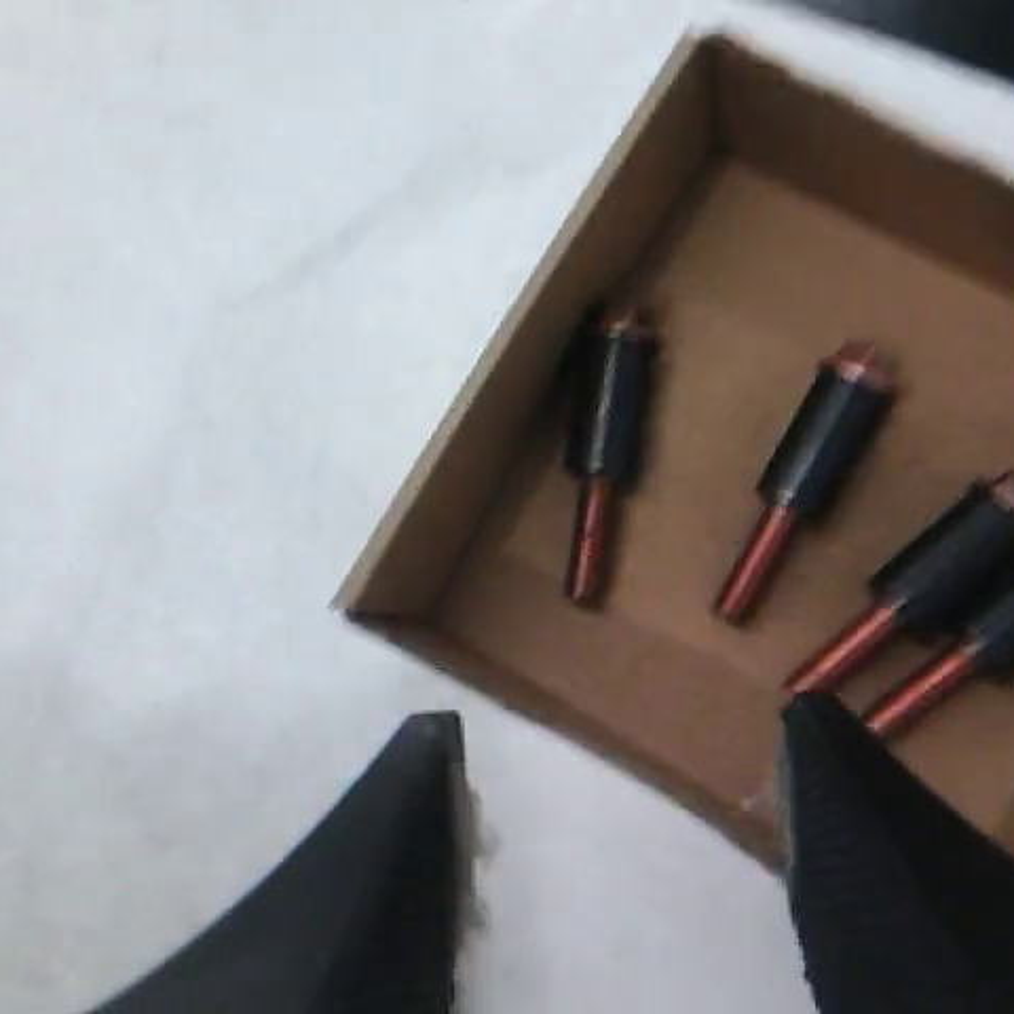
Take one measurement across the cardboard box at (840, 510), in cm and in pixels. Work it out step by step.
Actual size ≈ 16.3 cm
Opposite edges: (693, 806), (1005, 182)
Apparent size = √((1005 - 693)² + (806 - 182)²) = 698 px
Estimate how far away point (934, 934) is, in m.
0.073
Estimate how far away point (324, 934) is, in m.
0.075
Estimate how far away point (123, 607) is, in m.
0.271
